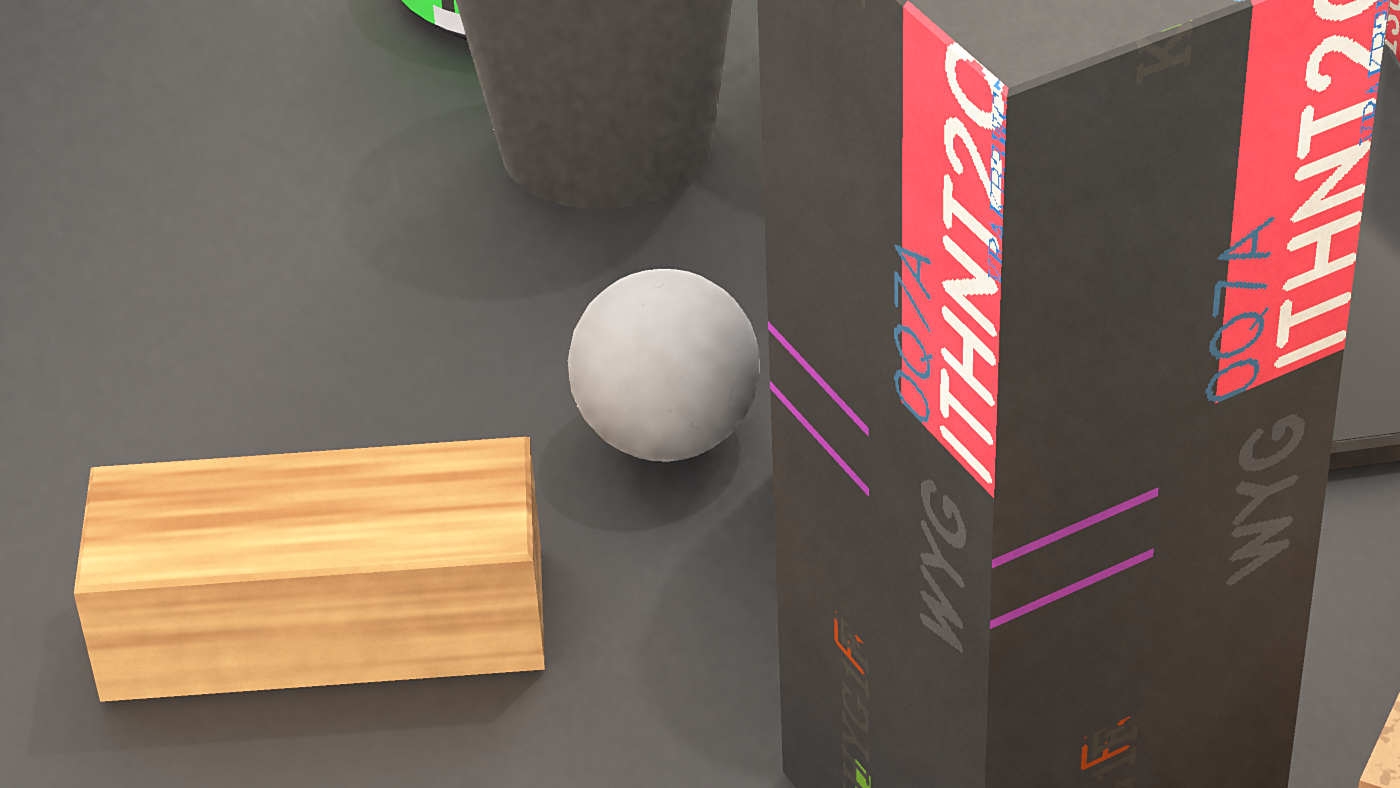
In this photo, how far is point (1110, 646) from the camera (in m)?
0.515

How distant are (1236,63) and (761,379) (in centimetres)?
26.8

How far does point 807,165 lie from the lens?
19.46 inches

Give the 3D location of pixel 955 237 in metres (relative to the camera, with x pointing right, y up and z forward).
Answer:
(0.038, 0.024, 0.456)

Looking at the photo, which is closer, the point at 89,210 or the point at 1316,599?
the point at 1316,599

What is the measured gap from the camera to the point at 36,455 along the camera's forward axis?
0.693m

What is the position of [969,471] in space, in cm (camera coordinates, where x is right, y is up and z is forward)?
(4.3, -1.2, 48.0)

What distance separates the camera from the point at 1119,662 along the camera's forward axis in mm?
519

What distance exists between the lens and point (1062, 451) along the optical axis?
478 mm

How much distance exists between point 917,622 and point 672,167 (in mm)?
254

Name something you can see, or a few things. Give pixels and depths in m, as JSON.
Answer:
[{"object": "block", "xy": [311, 569], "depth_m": 0.612}]

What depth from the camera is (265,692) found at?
633 millimetres

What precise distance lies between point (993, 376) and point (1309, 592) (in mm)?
105

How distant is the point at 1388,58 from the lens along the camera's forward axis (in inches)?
30.55

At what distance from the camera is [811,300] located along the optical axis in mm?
512

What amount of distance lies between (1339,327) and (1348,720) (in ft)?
0.473

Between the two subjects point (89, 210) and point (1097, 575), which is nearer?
point (1097, 575)
